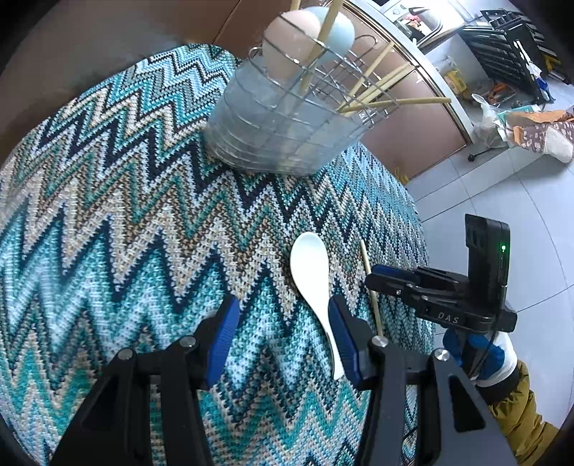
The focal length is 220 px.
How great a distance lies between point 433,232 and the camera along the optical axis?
895 mm

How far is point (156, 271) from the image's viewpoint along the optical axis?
12.2cm

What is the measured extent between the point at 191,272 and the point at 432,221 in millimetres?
1121

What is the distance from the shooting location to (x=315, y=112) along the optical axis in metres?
0.140

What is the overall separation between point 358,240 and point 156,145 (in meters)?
0.238

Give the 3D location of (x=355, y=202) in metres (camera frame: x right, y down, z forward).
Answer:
(0.098, -0.054, 0.287)

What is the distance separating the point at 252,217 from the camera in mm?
181

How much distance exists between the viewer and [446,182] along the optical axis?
0.791 meters

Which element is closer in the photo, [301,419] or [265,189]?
[301,419]

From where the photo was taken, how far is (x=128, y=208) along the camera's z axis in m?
0.123

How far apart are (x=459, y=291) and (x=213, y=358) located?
0.791 feet

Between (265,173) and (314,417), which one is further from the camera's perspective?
(265,173)

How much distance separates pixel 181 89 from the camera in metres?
0.188

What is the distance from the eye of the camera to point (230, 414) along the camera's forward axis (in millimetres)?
109

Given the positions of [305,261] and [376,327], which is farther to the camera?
[376,327]

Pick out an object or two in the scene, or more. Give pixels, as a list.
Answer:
- wire basket (287, 118)

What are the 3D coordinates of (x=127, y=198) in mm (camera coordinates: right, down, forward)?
(-109, -30, 124)

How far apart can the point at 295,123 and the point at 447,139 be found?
1.055 metres
